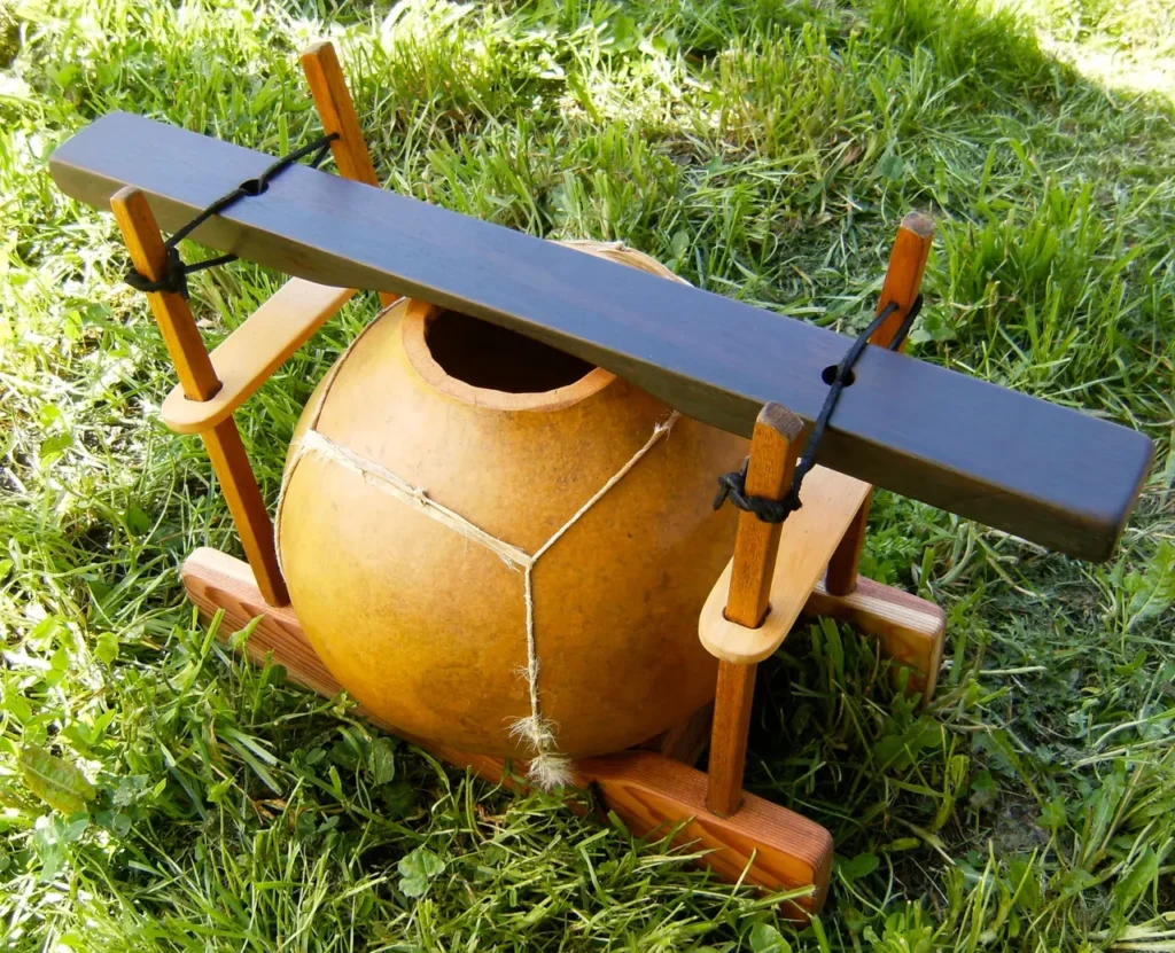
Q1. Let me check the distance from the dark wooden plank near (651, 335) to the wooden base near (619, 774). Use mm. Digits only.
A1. 296

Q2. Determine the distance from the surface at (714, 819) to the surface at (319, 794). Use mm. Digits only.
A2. 269

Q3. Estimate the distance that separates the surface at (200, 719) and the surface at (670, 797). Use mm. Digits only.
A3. 315

